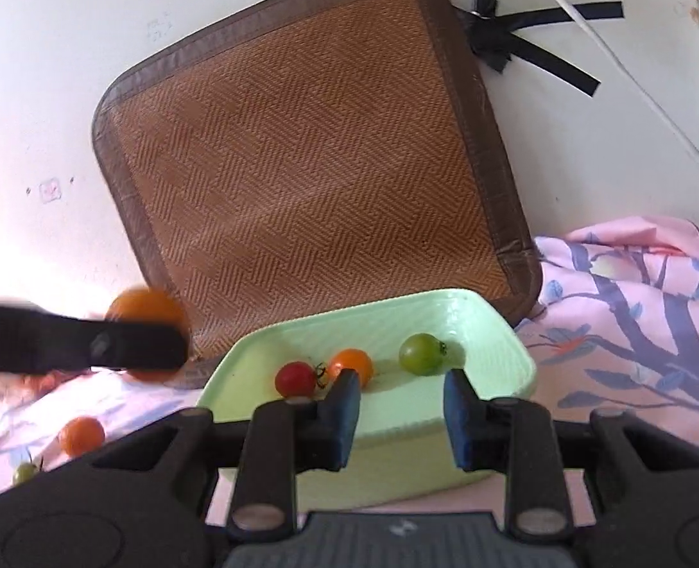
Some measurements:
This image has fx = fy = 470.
Seen from the camera, of point (x=403, y=445) and point (x=466, y=295) the further one is point (x=466, y=295).
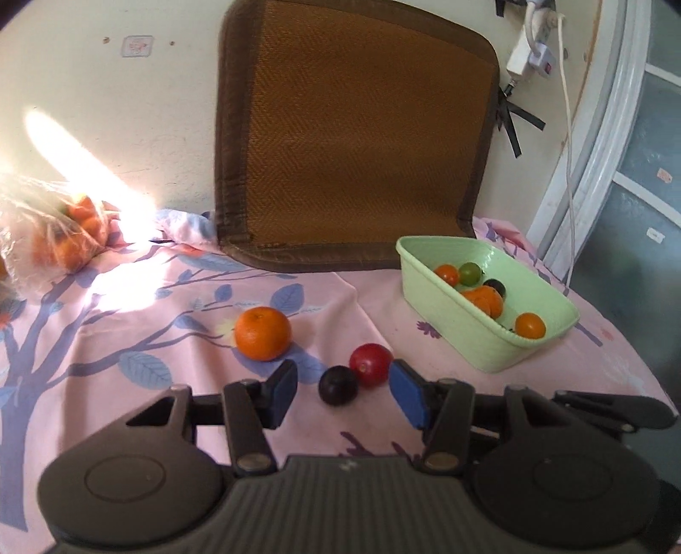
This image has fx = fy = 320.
Seen from the camera, of point (x=493, y=62) and point (x=184, y=409) the further one is point (x=493, y=62).
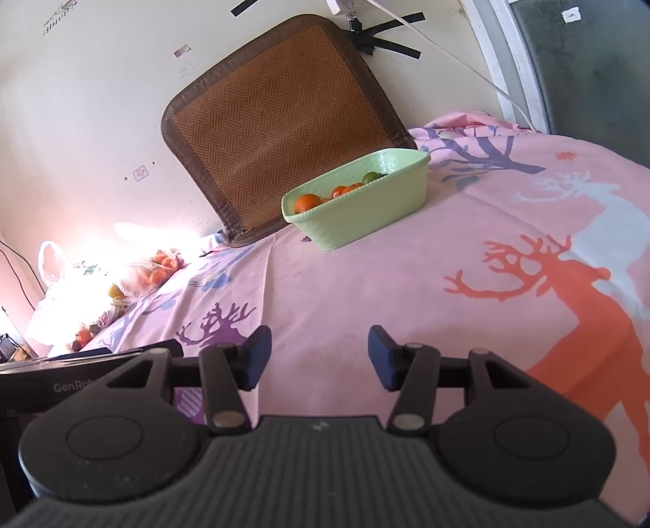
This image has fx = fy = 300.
Seen from the camera, of point (x=186, y=68) and point (x=499, y=182) the further one is point (x=186, y=68).
